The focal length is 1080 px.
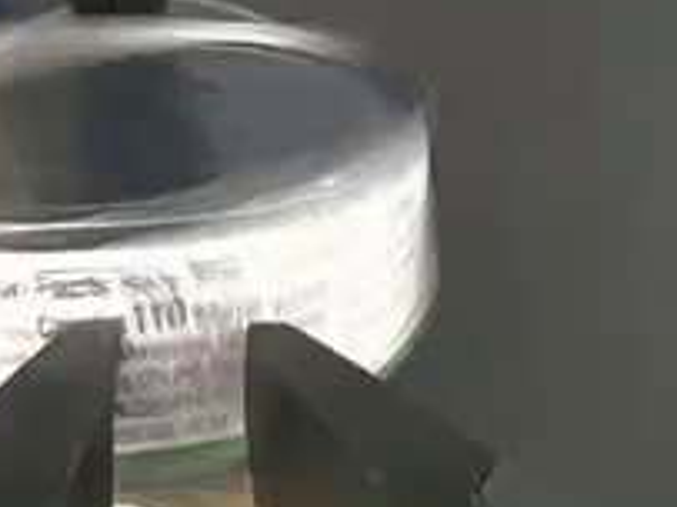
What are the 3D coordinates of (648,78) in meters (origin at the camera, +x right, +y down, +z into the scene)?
(0.063, -0.037, 0.247)

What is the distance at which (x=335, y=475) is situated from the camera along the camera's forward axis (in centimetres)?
8.1

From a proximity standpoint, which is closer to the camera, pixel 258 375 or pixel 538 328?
pixel 258 375

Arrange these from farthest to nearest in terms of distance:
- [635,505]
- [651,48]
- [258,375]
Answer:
[651,48] > [635,505] > [258,375]

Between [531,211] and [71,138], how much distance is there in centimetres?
12.7

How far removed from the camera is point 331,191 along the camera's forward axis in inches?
4.35

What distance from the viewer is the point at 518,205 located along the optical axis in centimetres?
23.0

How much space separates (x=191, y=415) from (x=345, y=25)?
0.502 ft

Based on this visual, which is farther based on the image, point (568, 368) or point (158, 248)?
point (568, 368)

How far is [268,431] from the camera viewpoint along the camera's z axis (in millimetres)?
97

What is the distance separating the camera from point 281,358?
98 millimetres

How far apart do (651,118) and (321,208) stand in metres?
0.150

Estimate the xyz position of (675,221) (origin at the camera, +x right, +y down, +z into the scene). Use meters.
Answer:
(0.063, -0.007, 0.232)

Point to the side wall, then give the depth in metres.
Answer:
(151,328), 0.107 metres

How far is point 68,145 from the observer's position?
0.120m

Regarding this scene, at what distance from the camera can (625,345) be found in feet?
0.716

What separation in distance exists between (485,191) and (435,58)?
34mm

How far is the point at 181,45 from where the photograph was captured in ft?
0.501
